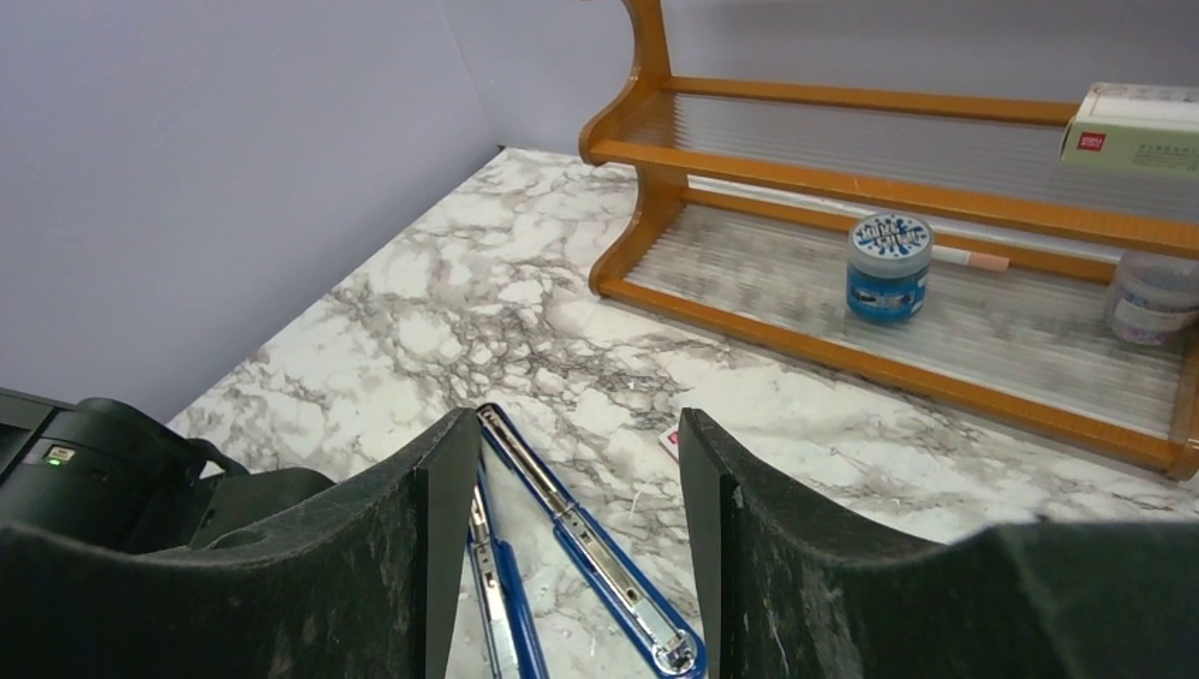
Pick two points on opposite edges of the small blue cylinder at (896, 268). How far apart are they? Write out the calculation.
True span: about 6.2 cm
Opposite edges: (847, 265), (928, 271)
Apparent span = sqrt((928 - 847)^2 + (271 - 265)^2) = 81 px
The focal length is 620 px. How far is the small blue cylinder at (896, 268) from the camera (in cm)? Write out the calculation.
Depth = focal length * true span / apparent span = 620 * 6.2 / 81 = 47.5 cm
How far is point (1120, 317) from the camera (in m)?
0.460
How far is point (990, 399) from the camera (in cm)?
44.9
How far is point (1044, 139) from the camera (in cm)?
44.5
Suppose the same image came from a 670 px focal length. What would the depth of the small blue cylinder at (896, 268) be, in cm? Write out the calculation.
Depth = focal length * true span / apparent span = 670 * 6.2 / 81 = 51.3 cm
